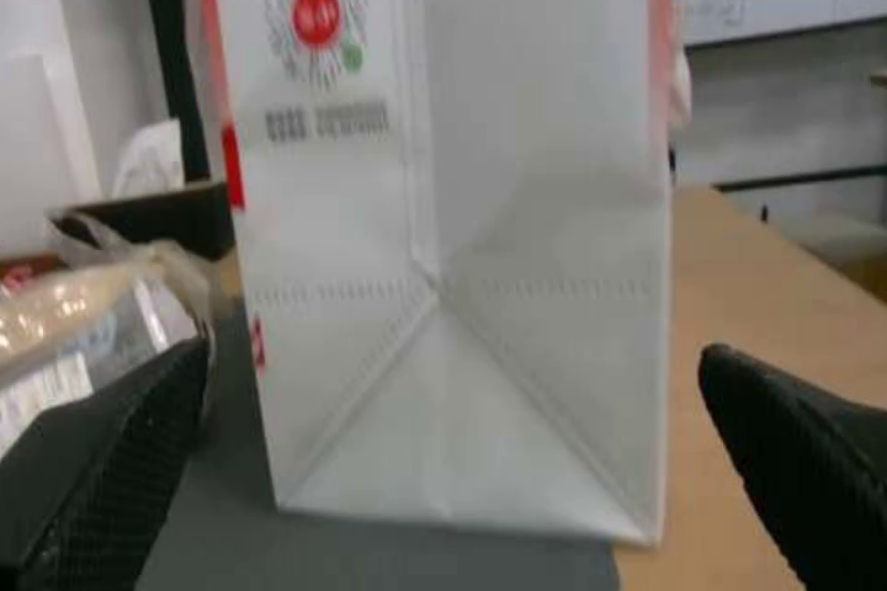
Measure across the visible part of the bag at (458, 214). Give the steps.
Actual size ≈ 18.8 cm
Opposite edges: (235, 214), (668, 214)
Size in pixels = 668 − 235 = 433 px
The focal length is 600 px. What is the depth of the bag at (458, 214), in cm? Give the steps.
Depth = focal length × actual size ÷ size in pixels = 600 × 18.8 ÷ 433 = 26.1 cm
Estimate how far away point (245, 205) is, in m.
0.280
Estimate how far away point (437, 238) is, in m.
0.261
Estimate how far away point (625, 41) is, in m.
0.214
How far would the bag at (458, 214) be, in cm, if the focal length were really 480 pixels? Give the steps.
Depth = focal length × actual size ÷ size in pixels = 480 × 18.8 ÷ 433 = 20.8 cm
